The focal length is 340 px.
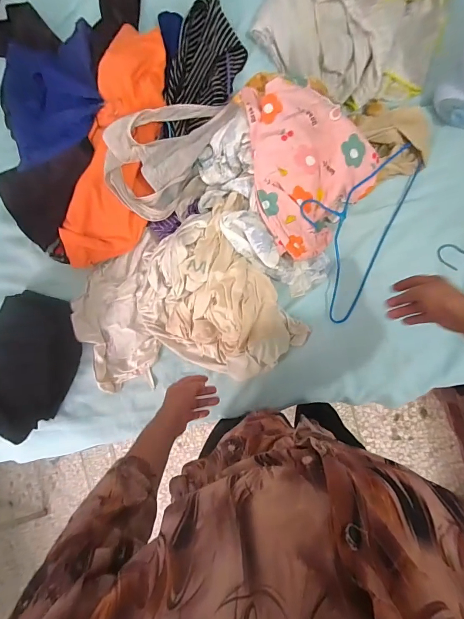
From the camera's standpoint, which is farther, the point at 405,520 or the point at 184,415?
the point at 184,415

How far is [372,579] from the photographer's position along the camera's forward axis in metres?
0.195

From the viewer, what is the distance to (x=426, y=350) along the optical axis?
70.3 cm

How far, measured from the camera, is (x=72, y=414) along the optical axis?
0.850m

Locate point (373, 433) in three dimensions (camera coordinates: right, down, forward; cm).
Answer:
(52.1, 45.7, 127.0)

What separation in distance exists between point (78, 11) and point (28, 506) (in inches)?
70.49

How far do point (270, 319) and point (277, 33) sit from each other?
1.933 feet

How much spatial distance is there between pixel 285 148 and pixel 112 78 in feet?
1.374

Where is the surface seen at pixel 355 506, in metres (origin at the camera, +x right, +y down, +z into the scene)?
(0.085, 0.135, 0.236)

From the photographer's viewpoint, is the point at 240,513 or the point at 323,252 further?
the point at 323,252

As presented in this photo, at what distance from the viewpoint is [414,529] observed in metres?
0.225

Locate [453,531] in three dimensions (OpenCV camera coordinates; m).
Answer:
(0.144, 0.144, 0.224)

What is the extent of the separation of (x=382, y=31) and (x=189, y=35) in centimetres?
39.7

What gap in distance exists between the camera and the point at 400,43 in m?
0.697

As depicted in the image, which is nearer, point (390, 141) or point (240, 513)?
point (240, 513)

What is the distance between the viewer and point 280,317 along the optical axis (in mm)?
731

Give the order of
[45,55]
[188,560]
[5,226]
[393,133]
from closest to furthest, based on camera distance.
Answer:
[188,560]
[393,133]
[45,55]
[5,226]

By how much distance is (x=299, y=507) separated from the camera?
0.241 m

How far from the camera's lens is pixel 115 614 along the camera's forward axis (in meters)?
0.192

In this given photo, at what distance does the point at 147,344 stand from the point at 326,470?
23.71 inches

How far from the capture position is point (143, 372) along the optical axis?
81.6 centimetres

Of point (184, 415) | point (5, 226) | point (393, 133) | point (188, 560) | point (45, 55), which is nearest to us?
point (188, 560)

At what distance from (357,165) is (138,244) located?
497 mm
